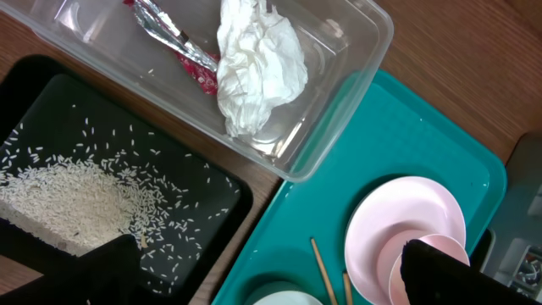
**Question:** Estimate the straight-line distance from the gripper tips to the pink plate seen at column 411, row 204. (in centimetres) Answer in a sentence.
**Answer:** From the fingertips, the distance to the pink plate seen at column 411, row 204 comes to 35.3 cm.

**Question:** How far must I translate sideways so my jaws align with the teal tray seen at column 400, row 141? (in centimetres) Answer in a sentence.
**Answer:** To be in line with the teal tray seen at column 400, row 141, the fingertips should slide 18.0 cm to the right.

**Question:** What forward distance along the tool axis separates the fingertips from the teal tray seen at column 400, row 141? (in centimetres) Answer in a sentence.
**Answer:** Along the gripper's pointing direction, the teal tray seen at column 400, row 141 lies ahead of the fingertips by 28.4 cm.

